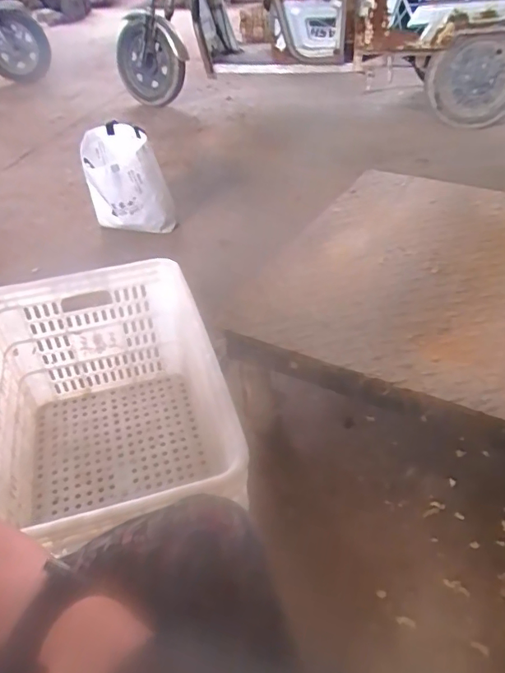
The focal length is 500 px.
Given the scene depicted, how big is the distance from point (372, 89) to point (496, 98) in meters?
0.568

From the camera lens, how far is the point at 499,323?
33.85 inches

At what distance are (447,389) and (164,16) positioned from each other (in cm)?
242.2

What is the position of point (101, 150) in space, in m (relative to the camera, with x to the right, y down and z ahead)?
(-0.452, -0.558, 1.509)

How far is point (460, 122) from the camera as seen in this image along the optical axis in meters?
2.292

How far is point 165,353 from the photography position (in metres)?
1.043

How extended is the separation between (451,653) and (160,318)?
0.718m

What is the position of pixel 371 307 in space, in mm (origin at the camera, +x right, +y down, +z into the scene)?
(211, -52, 894)

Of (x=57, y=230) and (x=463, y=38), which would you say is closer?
(x=57, y=230)

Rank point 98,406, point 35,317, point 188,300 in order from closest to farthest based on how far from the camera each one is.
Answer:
point 188,300
point 35,317
point 98,406

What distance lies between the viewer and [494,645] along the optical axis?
669mm

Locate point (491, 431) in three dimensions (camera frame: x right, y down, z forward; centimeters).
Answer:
(33.6, 13.4, 70.9)

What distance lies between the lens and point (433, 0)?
2.006 meters

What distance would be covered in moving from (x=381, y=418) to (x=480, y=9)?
180.7cm

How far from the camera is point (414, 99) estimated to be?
2.542 metres

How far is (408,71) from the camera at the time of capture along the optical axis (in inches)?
94.49

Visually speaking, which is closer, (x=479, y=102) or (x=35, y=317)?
(x=35, y=317)

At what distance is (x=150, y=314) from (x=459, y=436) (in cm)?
62.3

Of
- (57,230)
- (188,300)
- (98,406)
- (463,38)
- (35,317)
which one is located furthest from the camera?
(463,38)

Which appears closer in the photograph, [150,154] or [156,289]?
[156,289]

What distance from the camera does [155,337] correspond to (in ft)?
3.340

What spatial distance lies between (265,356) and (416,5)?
1863 millimetres

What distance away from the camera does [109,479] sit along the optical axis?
881 millimetres
